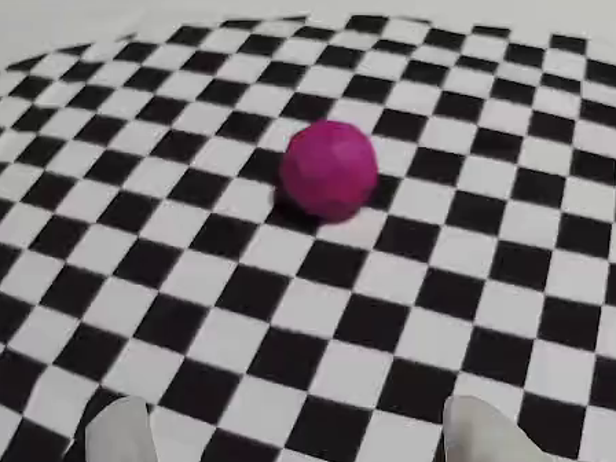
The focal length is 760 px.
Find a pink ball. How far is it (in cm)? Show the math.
Pixel: (329, 165)
Opposite edges: (310, 213), (350, 124)
Apparent size = sqrt((350 - 310)**2 + (213 - 124)**2) = 98 px
Real size ~ 3.3 cm
Distance from the camera = focal length * real size / apparent size = 760 * 3.3 / 98 = 25.6 cm
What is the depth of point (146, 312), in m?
0.23
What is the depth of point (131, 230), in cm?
25.9
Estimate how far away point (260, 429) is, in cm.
20.8
